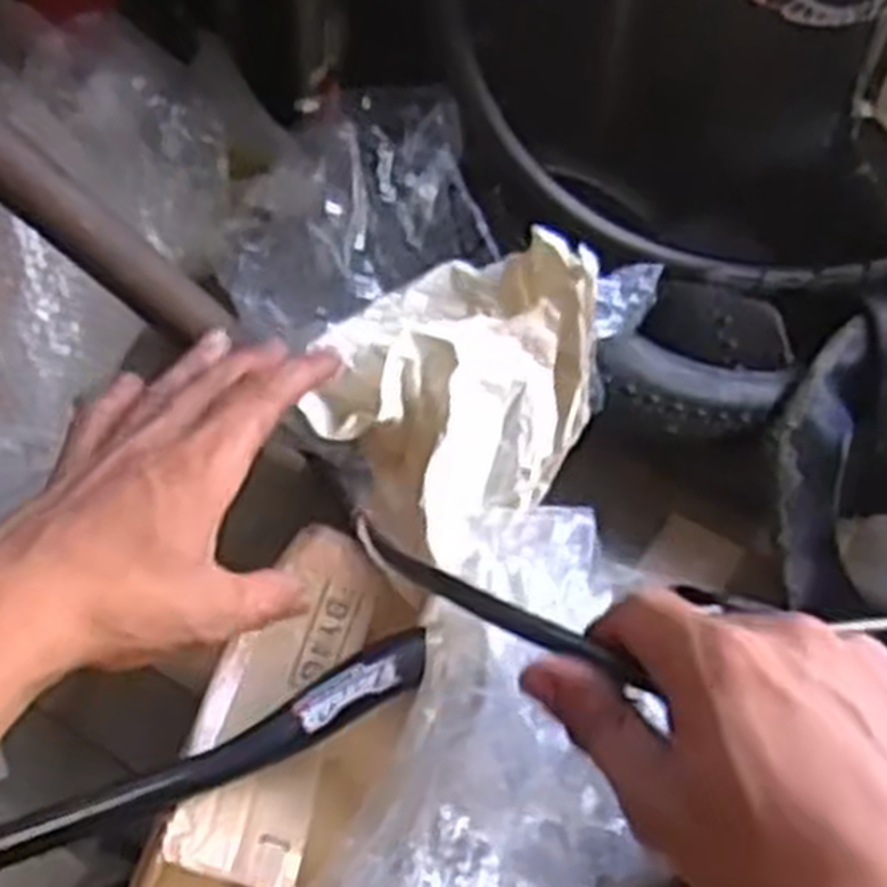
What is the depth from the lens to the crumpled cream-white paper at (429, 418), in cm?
77.1
